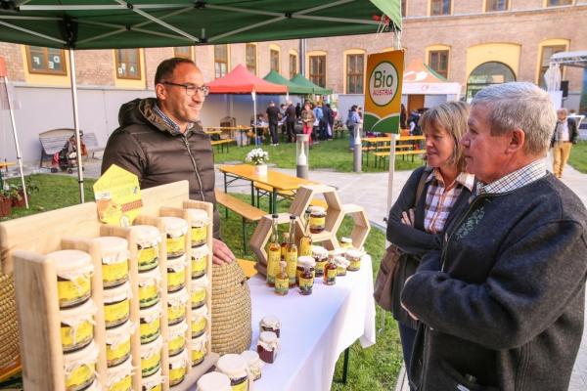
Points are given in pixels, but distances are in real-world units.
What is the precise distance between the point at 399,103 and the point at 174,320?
2.38 metres

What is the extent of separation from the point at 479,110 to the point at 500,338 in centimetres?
66

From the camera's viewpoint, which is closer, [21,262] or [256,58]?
[21,262]

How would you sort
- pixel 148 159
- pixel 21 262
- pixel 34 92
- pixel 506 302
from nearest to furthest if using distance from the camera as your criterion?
pixel 21 262 < pixel 506 302 < pixel 148 159 < pixel 34 92

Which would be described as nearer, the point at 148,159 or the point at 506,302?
the point at 506,302

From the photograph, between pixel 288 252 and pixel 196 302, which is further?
pixel 288 252

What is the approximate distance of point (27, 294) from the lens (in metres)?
0.85

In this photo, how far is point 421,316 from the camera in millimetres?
1274

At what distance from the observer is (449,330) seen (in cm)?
121

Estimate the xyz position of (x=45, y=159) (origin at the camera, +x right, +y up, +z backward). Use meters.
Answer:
(-6.84, 0.98, -11.46)

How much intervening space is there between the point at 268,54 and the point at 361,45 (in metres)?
6.29

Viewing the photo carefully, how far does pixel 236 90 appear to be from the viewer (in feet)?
45.6

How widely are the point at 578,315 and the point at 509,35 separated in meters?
26.3

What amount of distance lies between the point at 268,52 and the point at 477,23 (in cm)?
1199

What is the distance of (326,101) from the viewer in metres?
28.2

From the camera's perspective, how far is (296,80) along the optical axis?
59.3 feet

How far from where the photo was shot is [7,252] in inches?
35.1

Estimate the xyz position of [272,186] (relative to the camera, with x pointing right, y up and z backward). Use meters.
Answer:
(-0.28, 0.12, -5.54)

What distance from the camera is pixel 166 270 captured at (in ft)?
3.76

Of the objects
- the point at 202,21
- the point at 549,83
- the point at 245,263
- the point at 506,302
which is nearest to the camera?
the point at 506,302

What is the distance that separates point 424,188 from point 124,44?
140 inches

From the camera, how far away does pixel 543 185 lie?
3.84 feet

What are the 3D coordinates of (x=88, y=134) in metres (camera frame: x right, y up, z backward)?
(-6.25, 1.86, -12.67)
